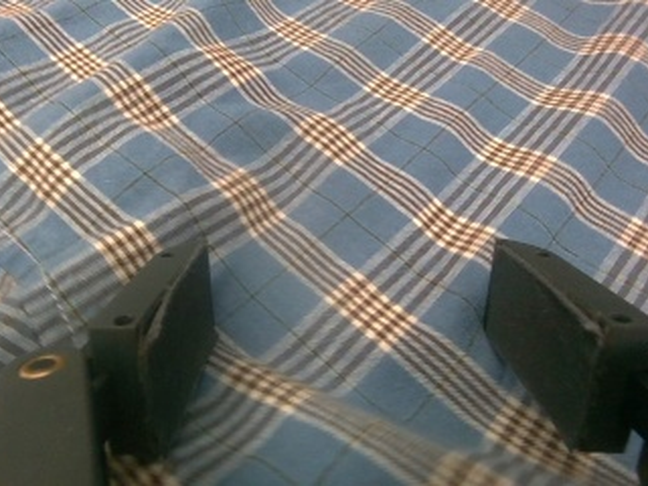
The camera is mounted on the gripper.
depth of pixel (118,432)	6 cm
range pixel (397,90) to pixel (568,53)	7 cm
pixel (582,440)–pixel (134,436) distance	7 cm
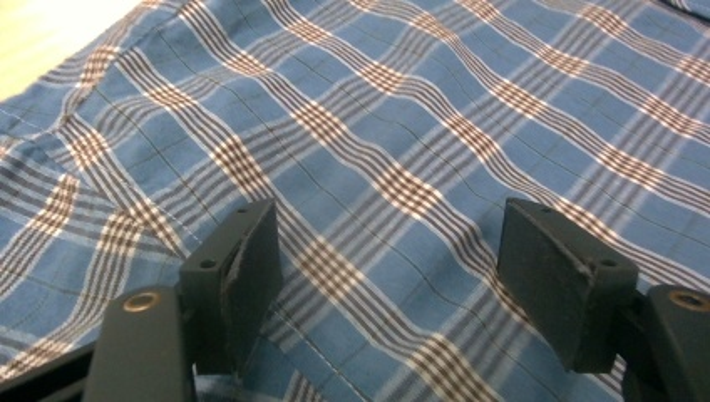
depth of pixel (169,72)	16 cm
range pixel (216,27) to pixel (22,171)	10 cm
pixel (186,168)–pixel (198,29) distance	8 cm
